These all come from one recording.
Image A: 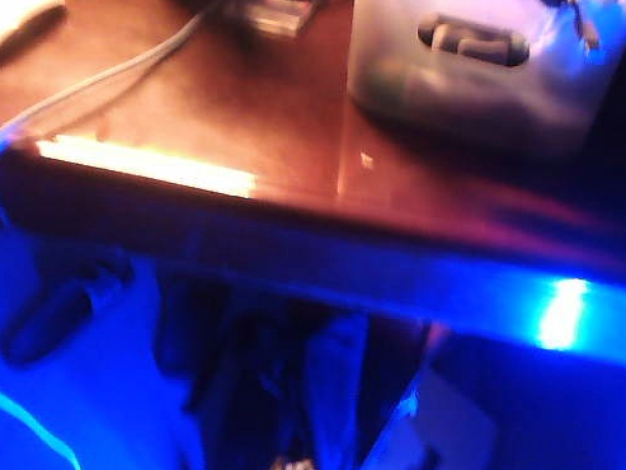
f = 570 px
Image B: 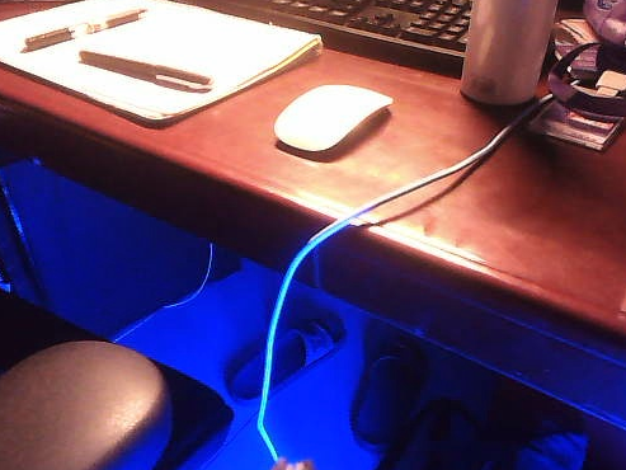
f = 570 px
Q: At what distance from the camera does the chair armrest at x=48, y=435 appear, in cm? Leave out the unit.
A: 28.8
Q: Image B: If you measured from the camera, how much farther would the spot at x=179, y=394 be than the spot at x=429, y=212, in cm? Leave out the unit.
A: 19.5
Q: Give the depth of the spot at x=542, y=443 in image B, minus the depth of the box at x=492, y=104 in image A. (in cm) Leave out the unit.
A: 41.5
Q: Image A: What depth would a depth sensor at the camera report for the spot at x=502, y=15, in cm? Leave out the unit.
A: 28.1
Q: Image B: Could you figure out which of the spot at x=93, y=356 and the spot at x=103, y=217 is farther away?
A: spot at x=103, y=217
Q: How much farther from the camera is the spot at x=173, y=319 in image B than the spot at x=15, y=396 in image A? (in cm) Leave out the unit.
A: 29.5
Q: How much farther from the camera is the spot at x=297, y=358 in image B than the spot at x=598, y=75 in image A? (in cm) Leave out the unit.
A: 92.6
